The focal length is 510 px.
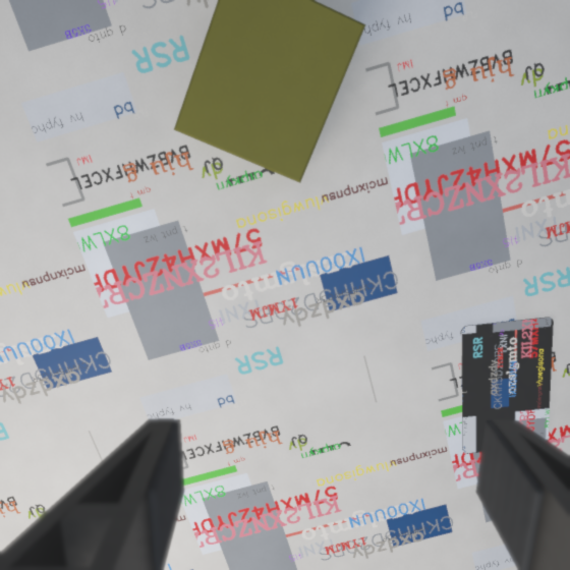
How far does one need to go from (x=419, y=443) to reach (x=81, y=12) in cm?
30.3

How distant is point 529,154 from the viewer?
0.898ft

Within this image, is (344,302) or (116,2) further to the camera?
(344,302)

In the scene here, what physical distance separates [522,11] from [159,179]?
202 millimetres

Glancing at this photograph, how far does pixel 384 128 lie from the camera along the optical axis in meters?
0.27

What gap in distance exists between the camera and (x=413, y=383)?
30.8 cm

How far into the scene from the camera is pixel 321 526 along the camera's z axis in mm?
334

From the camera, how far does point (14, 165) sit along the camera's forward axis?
0.875ft

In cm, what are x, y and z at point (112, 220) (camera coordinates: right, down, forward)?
(-9.3, -3.5, 27.6)

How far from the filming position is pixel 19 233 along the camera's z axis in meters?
0.28

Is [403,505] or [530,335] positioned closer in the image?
[530,335]

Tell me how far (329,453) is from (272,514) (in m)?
0.06

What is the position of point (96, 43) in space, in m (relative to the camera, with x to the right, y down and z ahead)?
(-0.093, -0.119, 0.252)

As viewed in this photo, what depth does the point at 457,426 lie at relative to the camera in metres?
0.32

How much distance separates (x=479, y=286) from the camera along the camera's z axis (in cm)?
29.3

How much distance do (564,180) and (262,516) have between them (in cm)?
27.1

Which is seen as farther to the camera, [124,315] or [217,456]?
[217,456]
